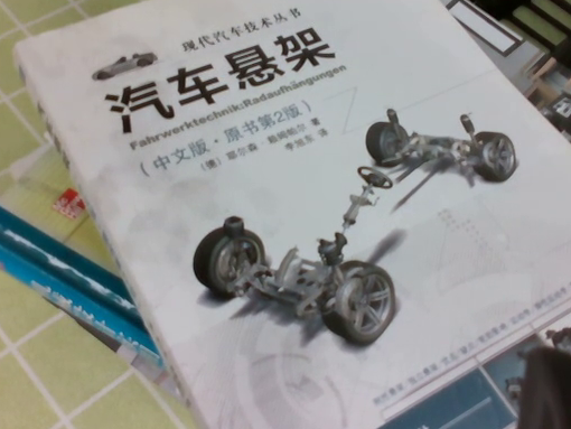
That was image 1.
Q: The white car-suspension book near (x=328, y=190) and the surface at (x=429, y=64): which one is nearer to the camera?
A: The white car-suspension book near (x=328, y=190)
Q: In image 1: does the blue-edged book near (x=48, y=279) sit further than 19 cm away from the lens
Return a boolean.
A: True
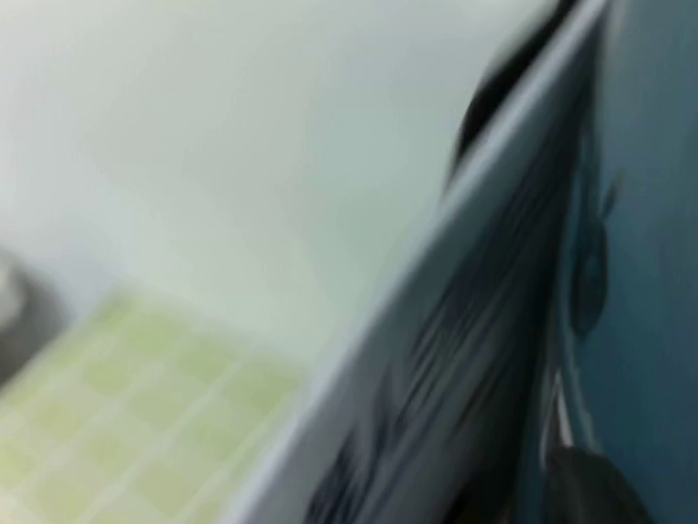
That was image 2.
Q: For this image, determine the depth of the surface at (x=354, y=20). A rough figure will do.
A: 39 cm
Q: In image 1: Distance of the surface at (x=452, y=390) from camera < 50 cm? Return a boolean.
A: True
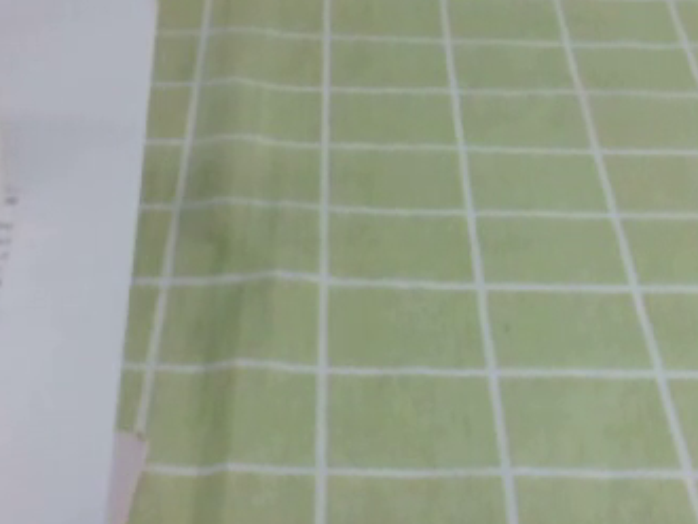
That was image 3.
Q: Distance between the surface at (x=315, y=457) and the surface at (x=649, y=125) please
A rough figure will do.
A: 21 cm
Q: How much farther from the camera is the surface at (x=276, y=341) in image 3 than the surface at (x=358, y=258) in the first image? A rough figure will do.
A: 12 cm
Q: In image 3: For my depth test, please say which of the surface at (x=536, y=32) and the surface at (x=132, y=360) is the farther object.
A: The surface at (x=536, y=32)
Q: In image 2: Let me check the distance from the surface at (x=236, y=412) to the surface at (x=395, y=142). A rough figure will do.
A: 23 cm
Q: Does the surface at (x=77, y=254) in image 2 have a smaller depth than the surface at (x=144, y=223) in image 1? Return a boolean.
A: False
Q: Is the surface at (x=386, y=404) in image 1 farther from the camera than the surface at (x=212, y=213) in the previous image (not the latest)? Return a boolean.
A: False
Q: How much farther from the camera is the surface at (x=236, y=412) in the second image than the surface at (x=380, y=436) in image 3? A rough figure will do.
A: 20 cm
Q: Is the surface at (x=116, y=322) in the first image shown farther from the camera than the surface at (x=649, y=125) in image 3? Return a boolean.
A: False
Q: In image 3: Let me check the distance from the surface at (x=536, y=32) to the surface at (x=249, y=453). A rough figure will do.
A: 26 cm
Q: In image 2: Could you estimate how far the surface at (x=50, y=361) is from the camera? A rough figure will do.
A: 59 cm
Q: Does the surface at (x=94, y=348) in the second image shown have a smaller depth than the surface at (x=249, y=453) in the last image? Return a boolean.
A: False
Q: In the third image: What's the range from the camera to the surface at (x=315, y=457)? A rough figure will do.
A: 33 cm
